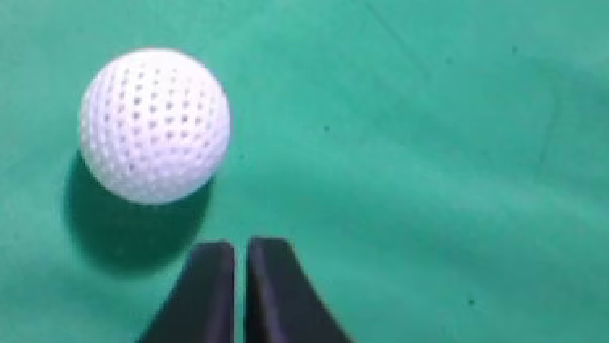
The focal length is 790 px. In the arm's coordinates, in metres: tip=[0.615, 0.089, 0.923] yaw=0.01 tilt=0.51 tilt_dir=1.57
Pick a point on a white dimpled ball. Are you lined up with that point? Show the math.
White dimpled ball: at (153, 110)
Going straight down, the gripper lands at: (235, 253)
Error right in the picture ≈ -0.021 m
Error up in the picture ≈ 0.036 m
Picture right, in the arm's axes = (cos(yaw), sin(yaw)) = (cos(0.01), sin(0.01)) = (1.000, 0.010)
Picture up, in the arm's axes = (-sin(yaw), cos(yaw)) = (-0.010, 1.000)
Move = error right × picture right + error up × picture up = -0.021 × (1.000, 0.010) + 0.036 × (-0.010, 1.000) = (-0.021, 0.036) m
Target = tip + move = (0.615, 0.089) + (-0.021, 0.036) = (0.594, 0.125) m
Distance to move = √((-0.021)² + 0.036²) = 0.042 m
Lined up (within 0.02 m)? 0.042 ≥ 0.02, so no
